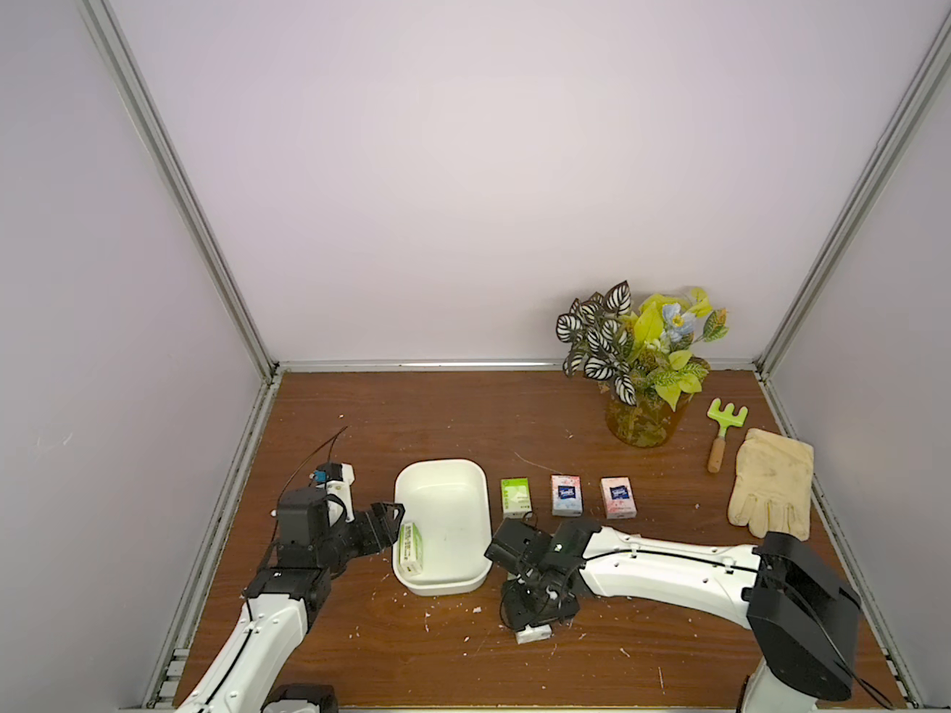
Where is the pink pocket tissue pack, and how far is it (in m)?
(617, 492), 0.984 m
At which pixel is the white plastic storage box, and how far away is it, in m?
(443, 539), 0.955 m
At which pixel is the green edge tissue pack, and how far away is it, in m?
(410, 548), 0.891 m
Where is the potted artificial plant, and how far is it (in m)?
(646, 362), 0.930 m
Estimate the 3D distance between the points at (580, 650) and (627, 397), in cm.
41.5
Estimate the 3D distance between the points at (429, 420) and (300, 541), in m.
0.524
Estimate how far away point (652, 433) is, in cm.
107.1
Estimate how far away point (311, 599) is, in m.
0.619
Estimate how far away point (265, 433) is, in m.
1.131
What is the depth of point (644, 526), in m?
0.970
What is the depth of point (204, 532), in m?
1.029
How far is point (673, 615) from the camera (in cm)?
86.4
